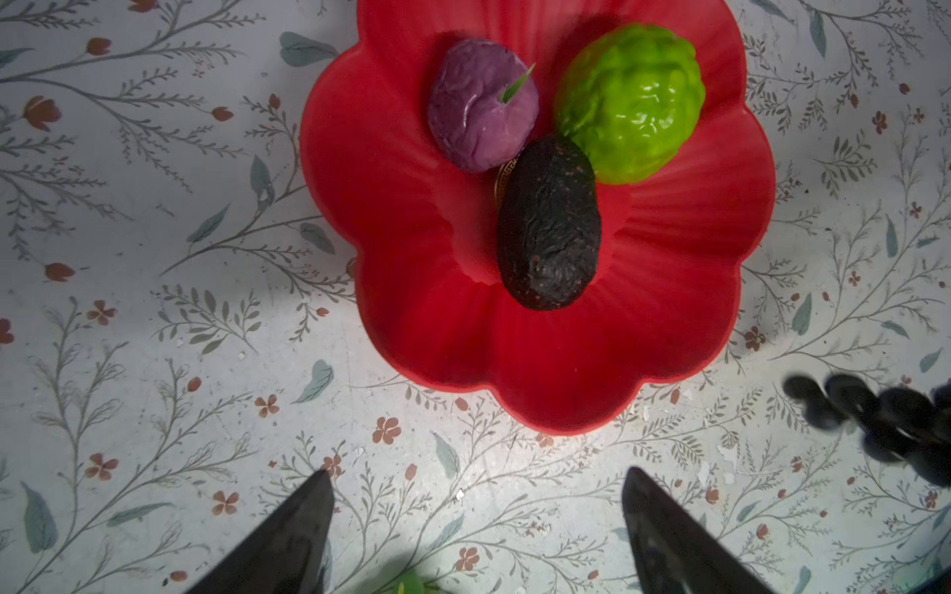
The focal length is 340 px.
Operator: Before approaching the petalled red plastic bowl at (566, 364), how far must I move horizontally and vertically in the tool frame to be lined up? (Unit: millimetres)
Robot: Right: 56mm; down: 36mm.
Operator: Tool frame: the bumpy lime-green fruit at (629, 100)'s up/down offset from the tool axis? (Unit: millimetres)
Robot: Up: 95mm.
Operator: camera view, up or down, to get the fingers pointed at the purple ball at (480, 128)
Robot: Up.
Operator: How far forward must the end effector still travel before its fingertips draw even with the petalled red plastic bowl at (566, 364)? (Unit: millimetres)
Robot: 101mm.
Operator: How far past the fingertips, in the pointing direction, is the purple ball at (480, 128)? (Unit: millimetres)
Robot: 117mm.
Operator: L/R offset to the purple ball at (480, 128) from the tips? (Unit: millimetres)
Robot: Right: 5mm.
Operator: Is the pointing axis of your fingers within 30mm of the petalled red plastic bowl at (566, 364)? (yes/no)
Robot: No.
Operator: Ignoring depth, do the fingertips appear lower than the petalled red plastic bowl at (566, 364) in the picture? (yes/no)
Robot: Yes.
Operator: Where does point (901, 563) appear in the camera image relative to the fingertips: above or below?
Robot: Below.
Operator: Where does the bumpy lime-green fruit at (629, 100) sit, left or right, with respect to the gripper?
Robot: Right.
